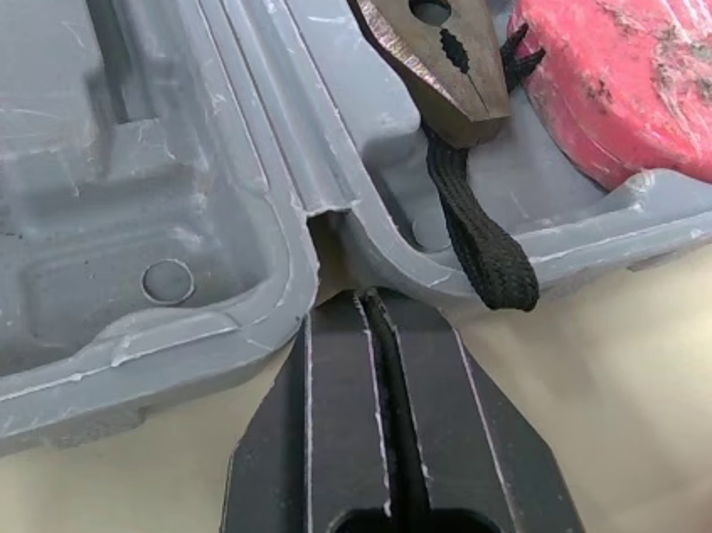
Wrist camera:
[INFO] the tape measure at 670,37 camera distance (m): 0.13
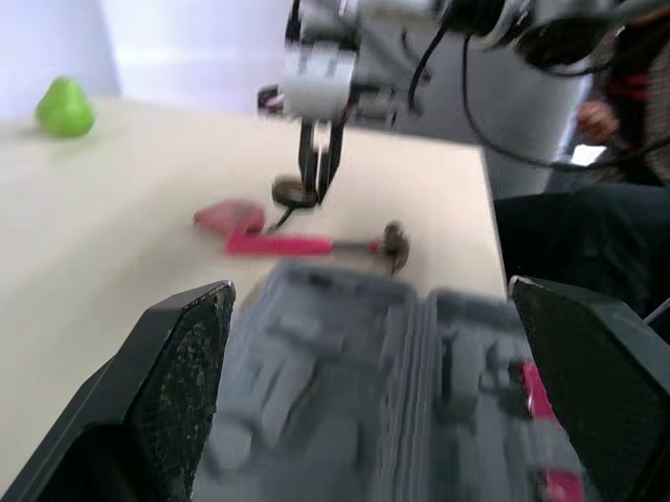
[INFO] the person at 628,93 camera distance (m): 0.84
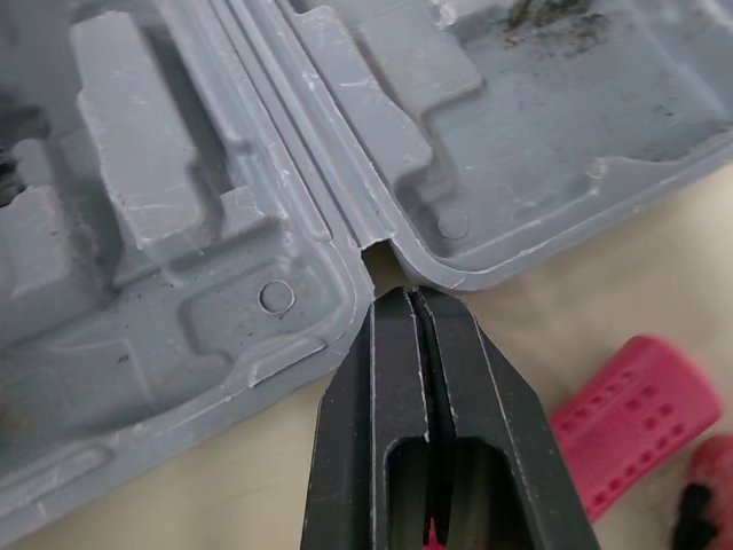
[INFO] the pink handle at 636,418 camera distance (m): 0.10
